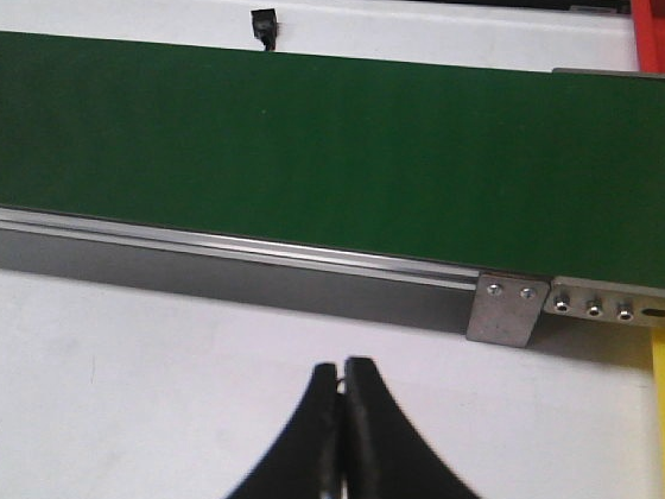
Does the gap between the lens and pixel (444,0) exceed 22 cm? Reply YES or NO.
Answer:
YES
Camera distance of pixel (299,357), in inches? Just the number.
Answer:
13.4
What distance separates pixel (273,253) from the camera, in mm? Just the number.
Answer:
306
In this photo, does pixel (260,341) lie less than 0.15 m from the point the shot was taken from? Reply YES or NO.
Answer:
NO
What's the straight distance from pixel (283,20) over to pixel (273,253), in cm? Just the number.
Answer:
30.3
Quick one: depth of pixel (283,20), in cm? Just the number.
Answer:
52.6
